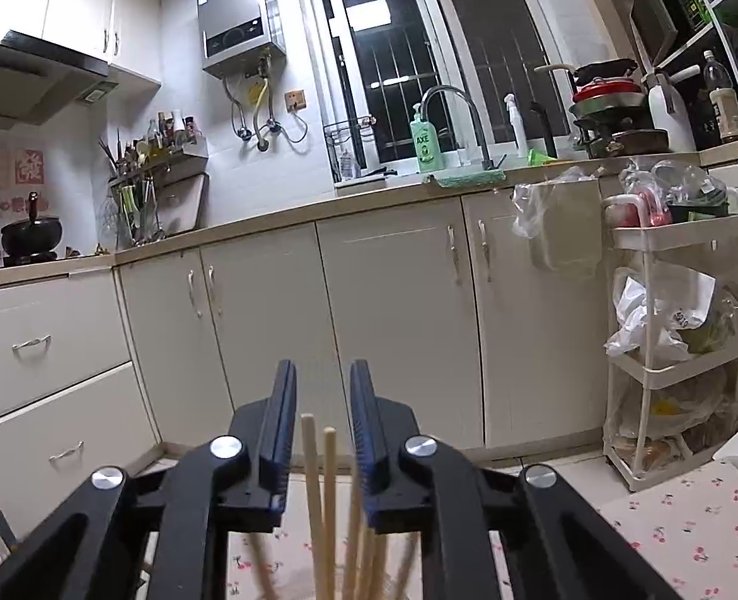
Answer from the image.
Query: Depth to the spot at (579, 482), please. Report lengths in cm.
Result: Its depth is about 82.9 cm.
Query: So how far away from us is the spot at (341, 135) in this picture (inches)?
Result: Roughly 60.0 in from the viewpoint.
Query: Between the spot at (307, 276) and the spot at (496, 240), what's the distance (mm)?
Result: Roughly 490 mm.
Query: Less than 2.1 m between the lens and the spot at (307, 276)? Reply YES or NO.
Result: YES
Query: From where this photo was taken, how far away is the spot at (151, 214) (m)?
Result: Close to 1.494 m.
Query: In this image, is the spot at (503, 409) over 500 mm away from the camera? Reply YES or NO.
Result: YES
